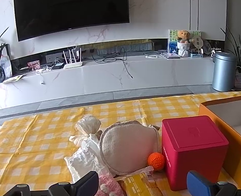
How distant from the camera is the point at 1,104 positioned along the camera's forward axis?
1.947 m

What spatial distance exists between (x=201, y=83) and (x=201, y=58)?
0.287 m

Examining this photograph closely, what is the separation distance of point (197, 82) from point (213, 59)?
320 mm

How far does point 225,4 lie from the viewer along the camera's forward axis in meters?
1.849

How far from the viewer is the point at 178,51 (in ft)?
6.664

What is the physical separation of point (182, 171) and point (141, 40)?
6.176 ft

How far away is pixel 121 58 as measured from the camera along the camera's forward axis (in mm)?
1995

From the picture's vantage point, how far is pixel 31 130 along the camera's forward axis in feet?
2.181

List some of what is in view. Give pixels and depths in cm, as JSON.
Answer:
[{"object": "knotted pale bag", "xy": [87, 124], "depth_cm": 47.9}, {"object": "small orange crocheted ball", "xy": [156, 161], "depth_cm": 40.3}, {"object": "rigid red cube-shaped box", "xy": [193, 150], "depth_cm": 32.3}, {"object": "tabletop", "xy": [34, 137], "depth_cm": 62.2}, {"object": "white gathered cloth", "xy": [85, 157], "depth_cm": 39.0}, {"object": "round cream padded pouch", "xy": [128, 147], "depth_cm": 42.4}]

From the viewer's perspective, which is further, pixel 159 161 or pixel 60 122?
pixel 60 122

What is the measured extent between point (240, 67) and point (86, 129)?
6.704 ft

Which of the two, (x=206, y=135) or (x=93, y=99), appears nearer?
(x=206, y=135)

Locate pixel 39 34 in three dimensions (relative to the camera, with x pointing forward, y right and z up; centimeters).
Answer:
(183.3, -86.9, 69.8)

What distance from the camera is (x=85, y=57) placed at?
208.2 cm

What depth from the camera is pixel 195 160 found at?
1.092 ft

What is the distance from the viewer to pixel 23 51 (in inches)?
78.64

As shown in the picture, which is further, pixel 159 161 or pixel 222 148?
pixel 159 161

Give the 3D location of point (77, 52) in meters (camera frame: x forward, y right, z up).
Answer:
(2.005, -0.461, 0.496)
